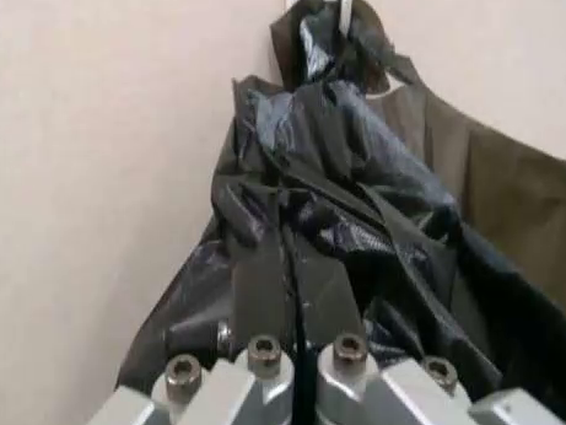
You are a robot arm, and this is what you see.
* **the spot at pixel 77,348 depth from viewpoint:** 255 millimeters.
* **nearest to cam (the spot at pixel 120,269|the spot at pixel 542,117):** The spot at pixel 120,269.
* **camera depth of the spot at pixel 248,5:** 263 millimeters.
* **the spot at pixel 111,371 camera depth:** 268 millimeters.
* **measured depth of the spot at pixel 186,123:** 259 millimeters.
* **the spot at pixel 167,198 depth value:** 263 millimeters.
